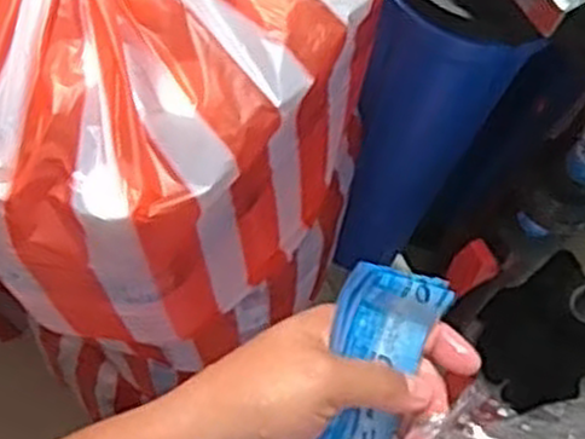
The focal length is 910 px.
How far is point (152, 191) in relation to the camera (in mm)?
436

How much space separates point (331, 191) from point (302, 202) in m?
0.054

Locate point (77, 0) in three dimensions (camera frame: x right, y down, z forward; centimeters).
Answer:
(-10.7, -10.9, 45.5)

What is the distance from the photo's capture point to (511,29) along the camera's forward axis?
1.715 feet

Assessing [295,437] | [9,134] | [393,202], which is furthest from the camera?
[393,202]

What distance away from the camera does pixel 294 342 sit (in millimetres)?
371

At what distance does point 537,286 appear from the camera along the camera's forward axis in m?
1.496

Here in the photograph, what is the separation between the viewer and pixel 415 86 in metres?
0.653

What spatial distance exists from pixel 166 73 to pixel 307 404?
7.26 inches

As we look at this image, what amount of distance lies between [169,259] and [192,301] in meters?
0.086

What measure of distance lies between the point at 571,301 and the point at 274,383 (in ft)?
3.827

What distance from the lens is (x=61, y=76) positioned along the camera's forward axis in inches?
17.05

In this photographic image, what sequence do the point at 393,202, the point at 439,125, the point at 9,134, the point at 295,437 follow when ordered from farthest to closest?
the point at 393,202 > the point at 439,125 > the point at 9,134 > the point at 295,437

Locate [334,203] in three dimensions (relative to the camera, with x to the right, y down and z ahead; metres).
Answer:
(0.030, -0.011, 0.681)

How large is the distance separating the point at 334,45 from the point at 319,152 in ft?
0.410

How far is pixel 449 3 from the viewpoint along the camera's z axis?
0.520m

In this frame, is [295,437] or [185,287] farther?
[185,287]

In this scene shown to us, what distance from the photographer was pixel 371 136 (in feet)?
2.334

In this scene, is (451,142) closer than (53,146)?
No

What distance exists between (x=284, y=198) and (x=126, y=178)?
168 millimetres

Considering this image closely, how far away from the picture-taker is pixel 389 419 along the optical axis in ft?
1.314

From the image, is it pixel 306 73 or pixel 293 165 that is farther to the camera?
pixel 293 165

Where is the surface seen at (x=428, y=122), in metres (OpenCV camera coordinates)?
(0.101, -0.072, 0.695)
